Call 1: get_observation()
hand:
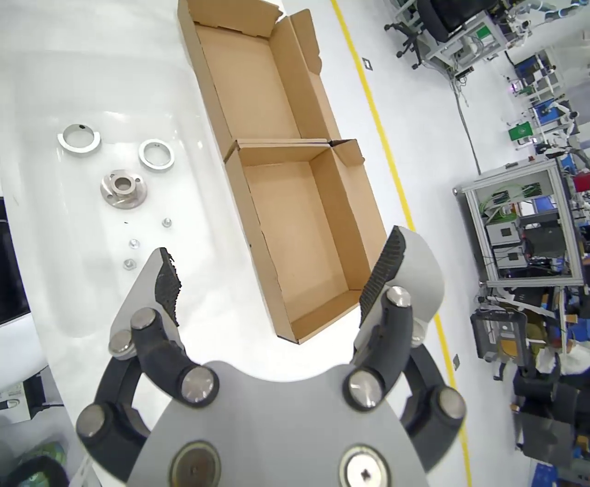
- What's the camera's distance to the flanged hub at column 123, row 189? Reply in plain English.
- Around 30.1 cm.
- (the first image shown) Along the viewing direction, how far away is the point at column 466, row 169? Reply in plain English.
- Close to 281.0 cm.
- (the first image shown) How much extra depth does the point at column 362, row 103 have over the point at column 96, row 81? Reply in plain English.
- About 156.8 cm.
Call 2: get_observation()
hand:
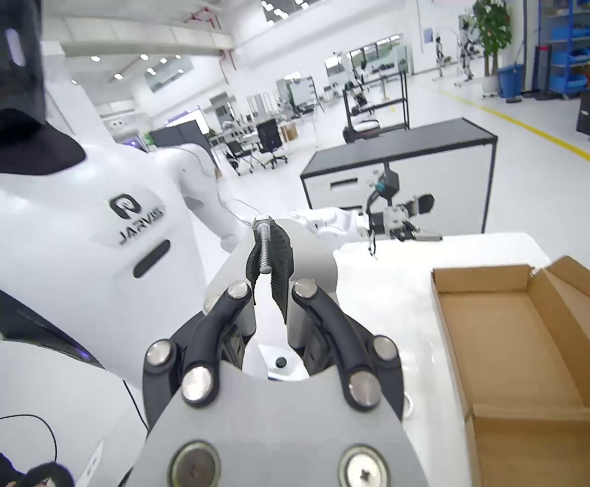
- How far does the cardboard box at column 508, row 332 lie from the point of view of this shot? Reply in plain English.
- Approximately 42.4 cm.
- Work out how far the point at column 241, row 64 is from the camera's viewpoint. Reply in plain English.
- Approximately 533.8 cm.
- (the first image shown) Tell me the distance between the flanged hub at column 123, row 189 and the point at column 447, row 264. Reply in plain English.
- approx 267.9 cm
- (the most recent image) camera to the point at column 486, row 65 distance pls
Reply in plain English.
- I'd say 338.7 cm.
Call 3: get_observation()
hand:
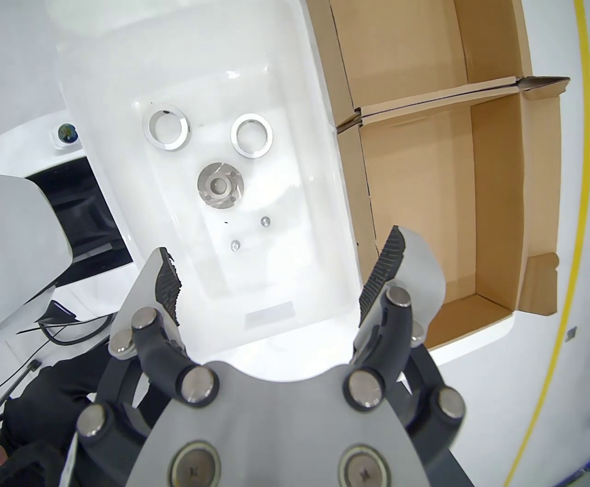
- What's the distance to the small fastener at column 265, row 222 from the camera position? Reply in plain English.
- Roughly 29.3 cm from the viewpoint.
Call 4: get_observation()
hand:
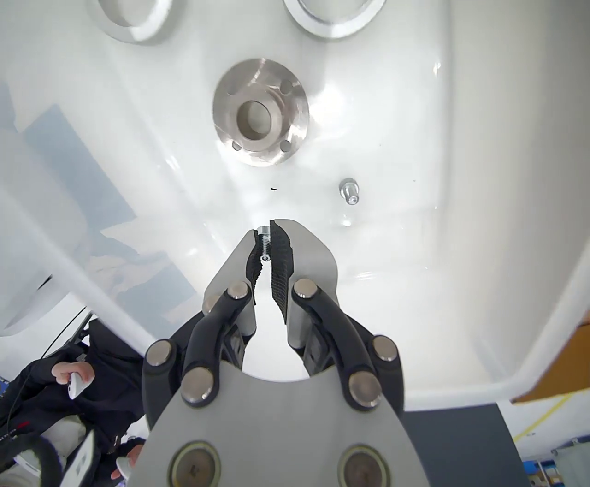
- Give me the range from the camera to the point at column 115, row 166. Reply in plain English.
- Around 16.1 cm.
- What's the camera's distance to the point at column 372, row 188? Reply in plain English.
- 15.0 cm or so.
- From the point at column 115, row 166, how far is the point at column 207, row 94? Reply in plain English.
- Approximately 9.2 cm.
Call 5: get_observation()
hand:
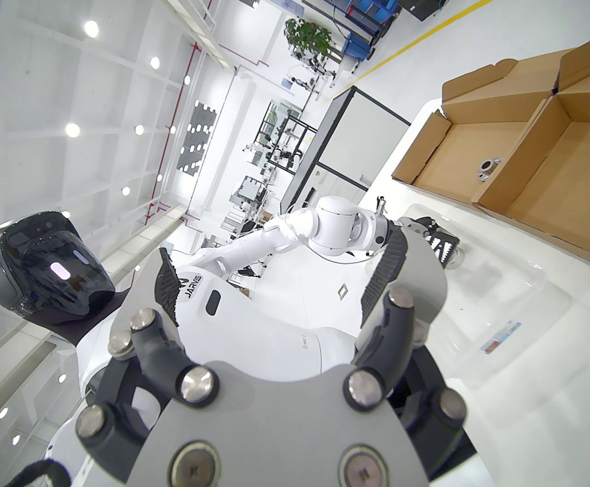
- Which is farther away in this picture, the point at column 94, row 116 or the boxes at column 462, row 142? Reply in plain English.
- That's the point at column 94, row 116.
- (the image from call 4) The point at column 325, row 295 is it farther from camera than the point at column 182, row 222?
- No
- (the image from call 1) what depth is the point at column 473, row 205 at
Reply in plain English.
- Roughly 241.1 cm.
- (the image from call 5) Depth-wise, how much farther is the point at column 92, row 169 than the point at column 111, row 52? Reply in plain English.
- The gap is 69.4 cm.
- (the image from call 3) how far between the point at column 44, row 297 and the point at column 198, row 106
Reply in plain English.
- Close to 35.0 cm.
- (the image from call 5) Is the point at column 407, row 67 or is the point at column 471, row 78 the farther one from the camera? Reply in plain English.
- The point at column 407, row 67 is the more distant one.
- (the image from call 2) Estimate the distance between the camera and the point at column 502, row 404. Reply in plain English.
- Looks like 33.7 cm.
